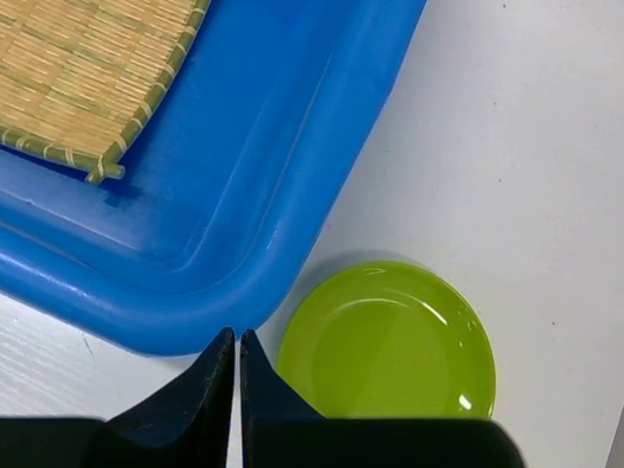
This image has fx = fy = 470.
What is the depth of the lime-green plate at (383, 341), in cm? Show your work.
True size ≈ 14.2 cm
Edge pixels: (283, 338), (487, 340)
Size in the image = sqrt((487 - 283)^2 + (340 - 338)^2) = 204 px
Depth = focal length * true size / size in the image = 470 * 14.2 / 204 = 32.7 cm
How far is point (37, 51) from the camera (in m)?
0.305
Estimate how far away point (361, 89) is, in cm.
18.7
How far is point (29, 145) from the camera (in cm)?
28.7
